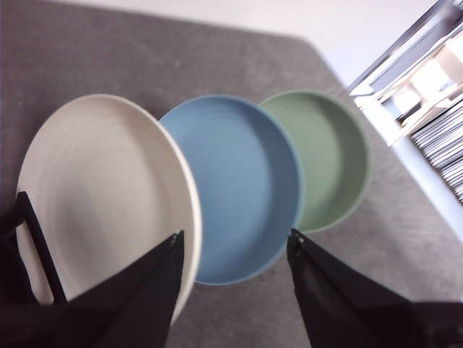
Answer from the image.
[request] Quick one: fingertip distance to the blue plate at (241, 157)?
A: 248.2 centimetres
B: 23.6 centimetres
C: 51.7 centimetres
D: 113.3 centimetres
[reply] B
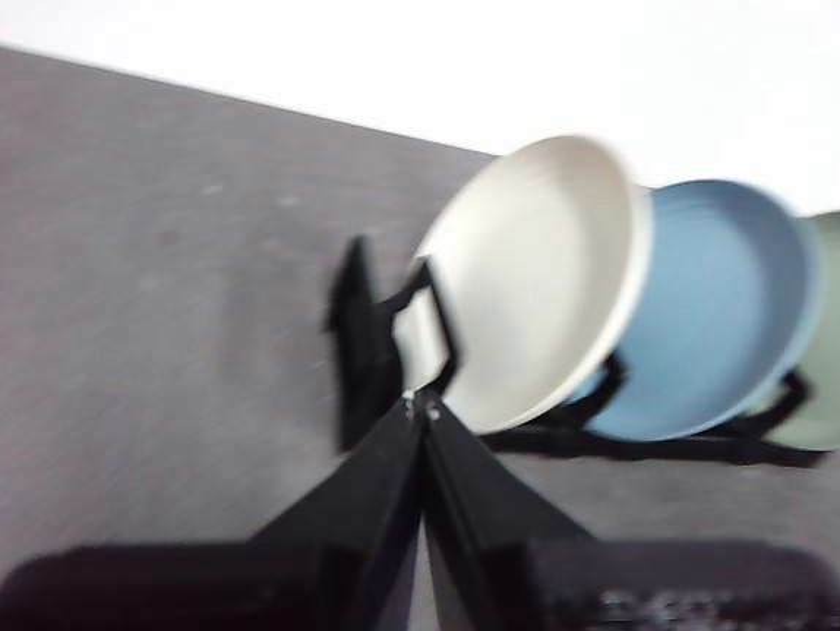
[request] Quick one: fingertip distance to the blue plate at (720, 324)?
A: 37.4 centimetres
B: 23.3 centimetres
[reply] A
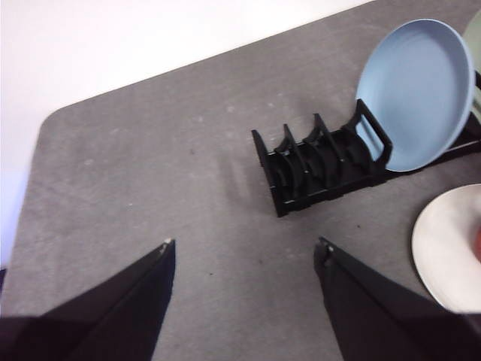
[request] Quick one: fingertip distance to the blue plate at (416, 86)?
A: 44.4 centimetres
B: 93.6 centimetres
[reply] A
